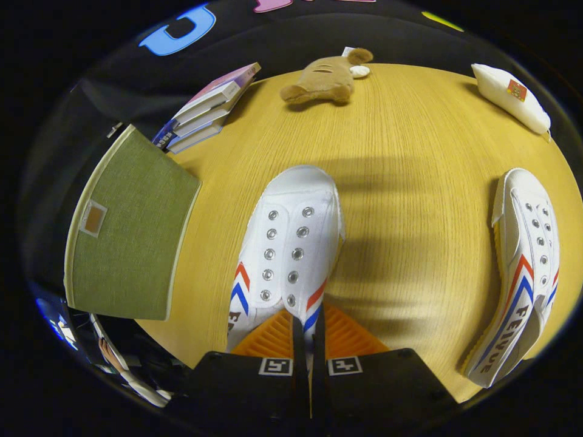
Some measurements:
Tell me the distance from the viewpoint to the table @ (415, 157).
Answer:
0.183 m.
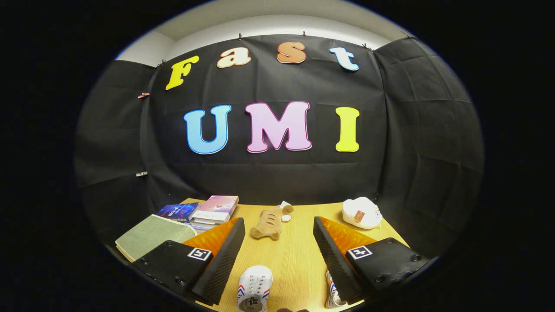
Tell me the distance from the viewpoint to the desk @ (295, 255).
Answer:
0.364 m.
